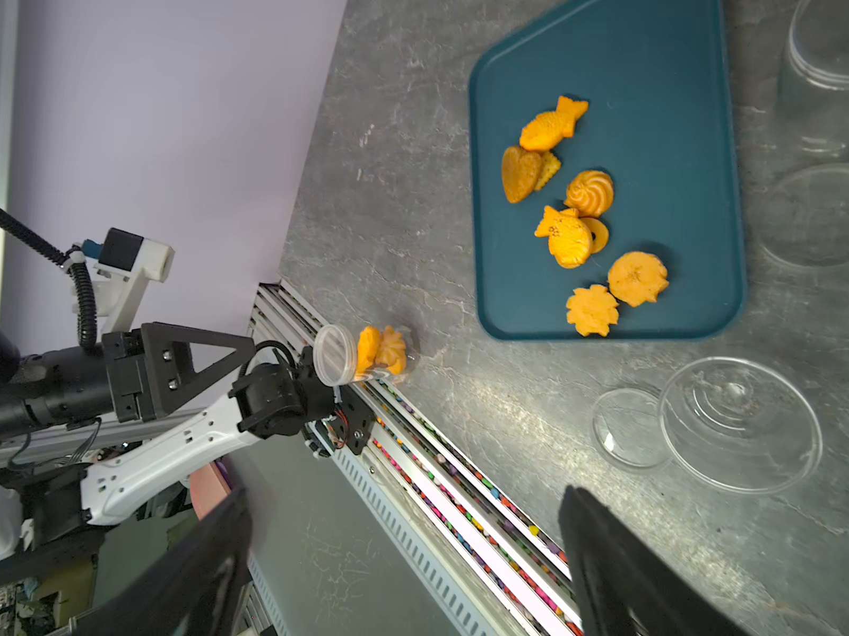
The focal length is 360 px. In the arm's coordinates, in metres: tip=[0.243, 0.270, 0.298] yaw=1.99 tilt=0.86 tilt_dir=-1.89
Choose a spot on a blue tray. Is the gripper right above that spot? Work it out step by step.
Blue tray: at (634, 56)
Where the gripper would land: (622, 391)
Error right in the image ≈ 0.019 m
Error up in the image ≈ 0.274 m
Image right, in the arm's axes = (cos(yaw), sin(yaw)) = (cos(1.99), sin(1.99)) = (-0.407, 0.913)
Image up, in the arm's axes = (-sin(yaw), cos(yaw)) = (-0.913, -0.407)
Move = error right × image right + error up × image up = 0.019 × (-0.407, 0.913) + 0.274 × (-0.913, -0.407) = (-0.258, -0.094) m
New position = tip + move = (0.243, 0.270) + (-0.258, -0.094) = (-0.015, 0.176) m
Length of the move = √((-0.258)² + (-0.094)²) = 0.275 m
Lined up (within 0.02 m)? 0.275 ≥ 0.02, so no
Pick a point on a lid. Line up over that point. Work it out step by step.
Lid: at (334, 341)
Where the gripper would land: (622, 391)
Error right in the image ≈ -0.255 m
Error up in the image ≈ 0.039 m
Image right, in the arm's axes = (cos(yaw), sin(yaw)) = (cos(1.99), sin(1.99)) = (-0.407, 0.913)
Image up, in the arm's axes = (-sin(yaw), cos(yaw)) = (-0.913, -0.407)
Move = error right × image right + error up × image up = -0.255 × (-0.407, 0.913) + 0.039 × (-0.913, -0.407) = (0.068, -0.249) m
New position = tip + move = (0.243, 0.270) + (0.068, -0.249) = (0.311, 0.021) m
Length of the move = √(0.068² + (-0.249)²) = 0.258 m
Lined up already (within 0.02 m)? 0.258 ≥ 0.02, so no
